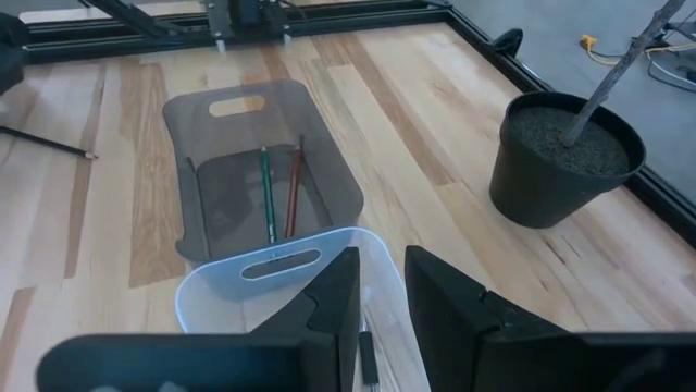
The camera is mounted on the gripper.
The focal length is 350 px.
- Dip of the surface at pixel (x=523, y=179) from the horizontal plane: 78 deg
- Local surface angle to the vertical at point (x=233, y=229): 88 deg
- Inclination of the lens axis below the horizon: 50 deg
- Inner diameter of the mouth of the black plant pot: 112 millimetres
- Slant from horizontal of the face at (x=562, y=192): 76 deg
